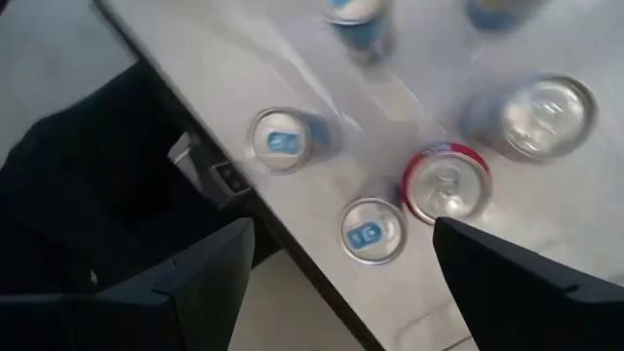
Camera-to-red can at 446,182 range? Round it.

34 cm

whats closer to the camera the spot at 292,89 or the spot at 187,302

the spot at 187,302

Give me the range from the camera to the spot at 413,233. Round it.

35 cm

